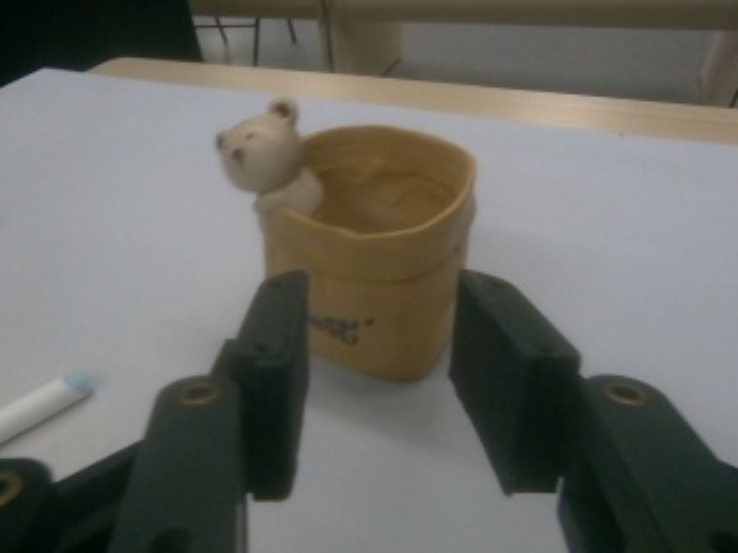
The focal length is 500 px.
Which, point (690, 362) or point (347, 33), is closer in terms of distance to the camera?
point (690, 362)

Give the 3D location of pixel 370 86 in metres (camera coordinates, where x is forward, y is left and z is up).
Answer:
(0.472, -0.001, 0.179)

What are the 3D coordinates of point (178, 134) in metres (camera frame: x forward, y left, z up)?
(0.390, 0.152, 0.113)

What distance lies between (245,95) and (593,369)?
0.36 metres

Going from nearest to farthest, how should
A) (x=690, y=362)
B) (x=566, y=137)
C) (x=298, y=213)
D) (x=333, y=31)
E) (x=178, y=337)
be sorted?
1. (x=298, y=213)
2. (x=690, y=362)
3. (x=178, y=337)
4. (x=566, y=137)
5. (x=333, y=31)

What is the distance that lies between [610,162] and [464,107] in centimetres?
15.1

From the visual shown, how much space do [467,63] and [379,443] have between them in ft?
7.34

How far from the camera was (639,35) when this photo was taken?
2.22 m

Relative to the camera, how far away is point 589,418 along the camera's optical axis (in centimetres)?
6.6

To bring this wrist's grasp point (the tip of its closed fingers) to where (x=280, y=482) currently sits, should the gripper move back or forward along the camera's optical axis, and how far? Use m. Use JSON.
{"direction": "back", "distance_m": 0.035}

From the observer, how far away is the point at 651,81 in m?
1.90

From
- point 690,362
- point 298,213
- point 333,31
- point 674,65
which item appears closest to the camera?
point 298,213

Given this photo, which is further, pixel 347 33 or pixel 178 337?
pixel 347 33

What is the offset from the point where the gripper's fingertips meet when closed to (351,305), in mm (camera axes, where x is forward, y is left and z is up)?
(62, 8, -3)

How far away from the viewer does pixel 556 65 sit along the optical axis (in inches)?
81.31

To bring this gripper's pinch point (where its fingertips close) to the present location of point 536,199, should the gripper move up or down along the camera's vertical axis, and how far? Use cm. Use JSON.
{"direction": "up", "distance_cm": 5.0}

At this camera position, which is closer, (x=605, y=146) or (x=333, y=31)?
(x=605, y=146)

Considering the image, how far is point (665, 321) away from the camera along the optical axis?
0.22 meters

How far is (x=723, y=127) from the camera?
14.33 inches

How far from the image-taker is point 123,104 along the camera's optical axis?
44.9 cm

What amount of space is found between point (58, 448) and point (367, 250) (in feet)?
0.49

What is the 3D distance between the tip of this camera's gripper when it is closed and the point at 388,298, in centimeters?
5.7

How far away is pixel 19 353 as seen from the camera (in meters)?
0.23

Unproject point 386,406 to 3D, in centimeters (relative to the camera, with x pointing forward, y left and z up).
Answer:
(19.6, -0.6, -5.1)

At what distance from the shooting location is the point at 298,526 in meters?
0.17

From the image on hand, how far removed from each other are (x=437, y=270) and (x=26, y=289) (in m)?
0.23

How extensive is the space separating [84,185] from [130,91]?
17.3 cm
